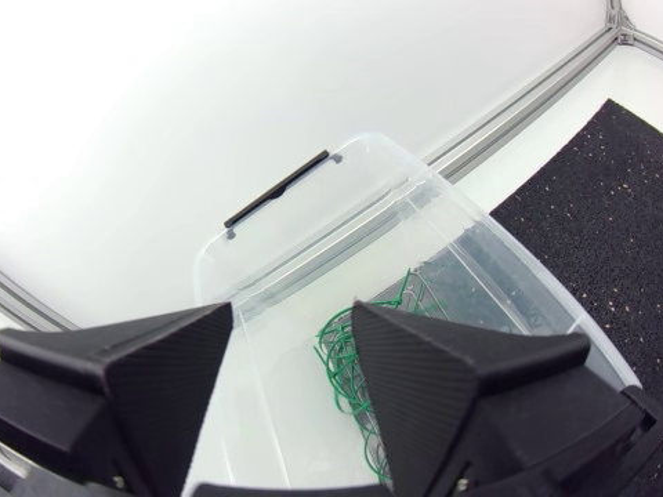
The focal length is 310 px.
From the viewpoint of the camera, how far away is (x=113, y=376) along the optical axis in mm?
38

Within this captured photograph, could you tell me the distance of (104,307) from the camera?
0.39 metres

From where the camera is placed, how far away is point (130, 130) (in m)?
0.26

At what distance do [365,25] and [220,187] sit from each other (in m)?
0.25

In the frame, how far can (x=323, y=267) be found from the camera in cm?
42.6

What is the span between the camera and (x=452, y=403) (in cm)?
4.9

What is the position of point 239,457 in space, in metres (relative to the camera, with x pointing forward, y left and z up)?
(0.135, 0.044, -0.114)

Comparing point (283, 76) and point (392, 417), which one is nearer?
point (392, 417)

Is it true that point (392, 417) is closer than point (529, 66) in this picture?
Yes

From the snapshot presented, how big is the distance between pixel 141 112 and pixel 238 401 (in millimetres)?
284

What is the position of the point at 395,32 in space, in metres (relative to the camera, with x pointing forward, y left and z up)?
(0.297, -0.084, 0.248)

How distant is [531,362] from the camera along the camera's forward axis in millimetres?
42

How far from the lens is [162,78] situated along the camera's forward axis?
0.797 feet

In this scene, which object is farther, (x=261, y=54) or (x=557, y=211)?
(x=557, y=211)

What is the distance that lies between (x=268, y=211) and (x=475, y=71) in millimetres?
363

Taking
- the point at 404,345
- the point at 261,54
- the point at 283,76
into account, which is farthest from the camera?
the point at 283,76

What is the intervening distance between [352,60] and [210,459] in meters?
0.52

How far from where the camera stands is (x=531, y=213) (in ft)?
1.06

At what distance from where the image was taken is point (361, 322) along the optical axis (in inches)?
4.08

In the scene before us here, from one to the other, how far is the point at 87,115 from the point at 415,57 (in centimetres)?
38.5

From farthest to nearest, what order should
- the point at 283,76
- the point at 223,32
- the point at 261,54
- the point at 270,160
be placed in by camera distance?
the point at 270,160 → the point at 283,76 → the point at 261,54 → the point at 223,32

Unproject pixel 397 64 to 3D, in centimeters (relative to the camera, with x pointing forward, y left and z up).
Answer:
(32.5, -8.6, 21.8)

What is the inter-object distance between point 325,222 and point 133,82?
29.9 cm
